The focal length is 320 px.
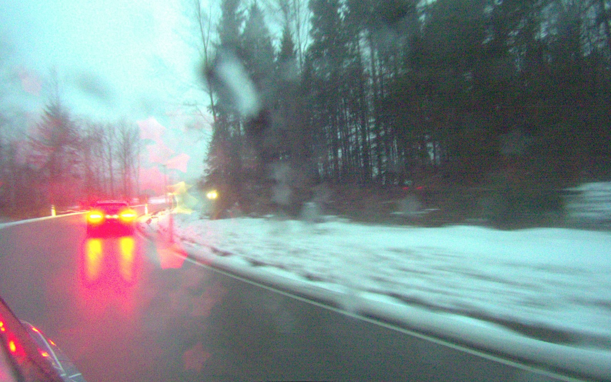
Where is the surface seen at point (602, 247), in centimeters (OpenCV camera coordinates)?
(427, 79, 449)

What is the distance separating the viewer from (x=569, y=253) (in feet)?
14.9

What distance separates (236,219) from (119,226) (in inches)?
193

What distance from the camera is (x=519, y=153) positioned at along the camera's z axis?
35.9 feet

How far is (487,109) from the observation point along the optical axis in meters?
12.0

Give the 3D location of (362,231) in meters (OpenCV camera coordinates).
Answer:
(1.48, 0.97, 7.60)

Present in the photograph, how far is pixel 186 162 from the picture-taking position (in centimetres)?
1197

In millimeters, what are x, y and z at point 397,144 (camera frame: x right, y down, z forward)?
(6888, -3173, 22684)

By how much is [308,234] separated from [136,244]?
627 centimetres

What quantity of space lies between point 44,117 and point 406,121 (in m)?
51.4

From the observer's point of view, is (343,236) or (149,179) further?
(149,179)

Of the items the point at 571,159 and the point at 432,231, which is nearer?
the point at 432,231

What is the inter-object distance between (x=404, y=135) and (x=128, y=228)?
19449 millimetres

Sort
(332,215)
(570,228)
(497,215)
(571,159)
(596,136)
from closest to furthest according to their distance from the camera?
(570,228)
(497,215)
(332,215)
(571,159)
(596,136)

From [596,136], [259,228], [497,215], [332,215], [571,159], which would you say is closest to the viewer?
[497,215]

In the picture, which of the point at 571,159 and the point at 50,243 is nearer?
the point at 50,243

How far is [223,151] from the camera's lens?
30.9m

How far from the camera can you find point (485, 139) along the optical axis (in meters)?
11.3

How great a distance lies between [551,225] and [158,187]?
11477 millimetres

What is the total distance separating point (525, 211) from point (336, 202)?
30.0 ft

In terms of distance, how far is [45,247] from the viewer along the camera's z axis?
1024 centimetres

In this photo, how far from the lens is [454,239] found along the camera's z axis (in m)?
5.71

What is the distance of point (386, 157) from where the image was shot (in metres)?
22.5
